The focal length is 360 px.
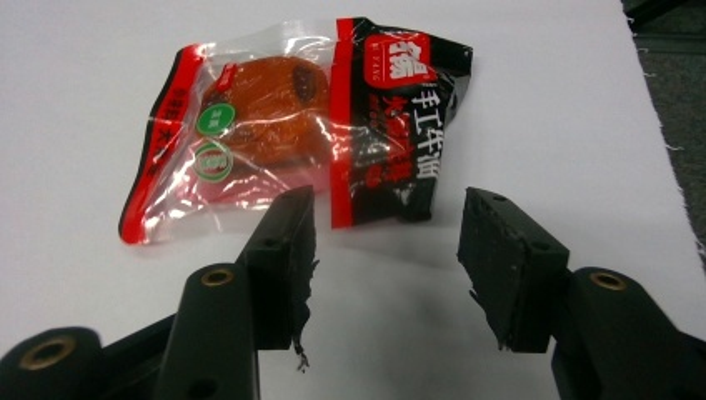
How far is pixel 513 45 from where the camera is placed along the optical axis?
19.1cm

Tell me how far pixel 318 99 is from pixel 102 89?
145 millimetres

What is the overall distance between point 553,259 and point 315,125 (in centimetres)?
10.4

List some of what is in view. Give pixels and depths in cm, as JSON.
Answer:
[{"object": "snack packet", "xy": [302, 135], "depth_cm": 14.7}]

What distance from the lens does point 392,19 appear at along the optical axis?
0.213 metres

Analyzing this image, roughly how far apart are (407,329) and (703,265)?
106mm

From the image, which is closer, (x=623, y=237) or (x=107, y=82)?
(x=623, y=237)

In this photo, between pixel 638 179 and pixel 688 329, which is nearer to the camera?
pixel 688 329

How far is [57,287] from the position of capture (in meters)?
0.146

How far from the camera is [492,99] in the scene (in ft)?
0.568

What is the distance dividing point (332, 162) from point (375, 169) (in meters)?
0.018

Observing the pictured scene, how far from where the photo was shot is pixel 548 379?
11.2 cm

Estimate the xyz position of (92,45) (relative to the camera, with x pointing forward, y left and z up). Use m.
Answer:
(0.233, 0.169, 0.100)

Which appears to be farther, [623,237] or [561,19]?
[561,19]

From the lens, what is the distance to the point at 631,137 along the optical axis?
0.154 metres

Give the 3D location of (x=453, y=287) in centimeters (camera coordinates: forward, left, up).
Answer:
(13.0, -3.6, -3.2)

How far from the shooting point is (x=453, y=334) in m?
0.122

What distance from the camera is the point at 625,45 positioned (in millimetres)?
182
